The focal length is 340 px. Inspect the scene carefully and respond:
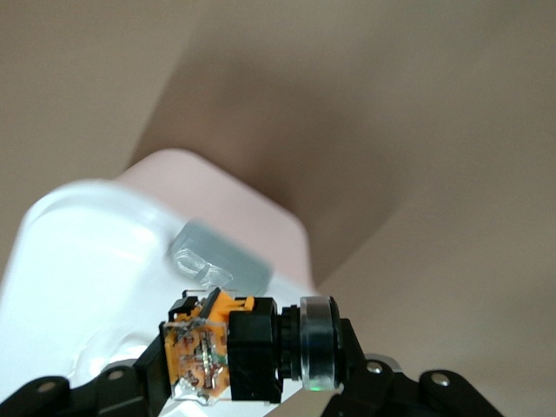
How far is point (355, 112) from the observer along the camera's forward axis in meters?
0.31

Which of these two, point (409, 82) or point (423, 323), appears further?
point (423, 323)

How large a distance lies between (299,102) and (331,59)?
0.148ft

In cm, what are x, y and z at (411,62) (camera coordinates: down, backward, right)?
(-12.4, -28.2, 11.1)

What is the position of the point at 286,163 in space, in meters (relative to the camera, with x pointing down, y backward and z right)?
(-0.047, -0.340, 0.006)

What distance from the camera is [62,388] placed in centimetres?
10.2

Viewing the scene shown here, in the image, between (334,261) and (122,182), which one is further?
(334,261)

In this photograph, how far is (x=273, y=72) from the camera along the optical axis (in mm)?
297

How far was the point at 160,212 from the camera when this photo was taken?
204mm

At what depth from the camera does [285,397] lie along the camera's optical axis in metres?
0.16

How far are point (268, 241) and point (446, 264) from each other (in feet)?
0.76

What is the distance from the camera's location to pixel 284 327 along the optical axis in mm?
128

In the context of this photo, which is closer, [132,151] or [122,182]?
[122,182]

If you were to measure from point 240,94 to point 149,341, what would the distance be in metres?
0.23

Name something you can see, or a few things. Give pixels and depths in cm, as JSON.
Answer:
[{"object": "orange switch", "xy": [228, 347], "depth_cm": 12.1}]

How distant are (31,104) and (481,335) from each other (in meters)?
0.59

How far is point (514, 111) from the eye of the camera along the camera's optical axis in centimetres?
29.3

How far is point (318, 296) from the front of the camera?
0.14m
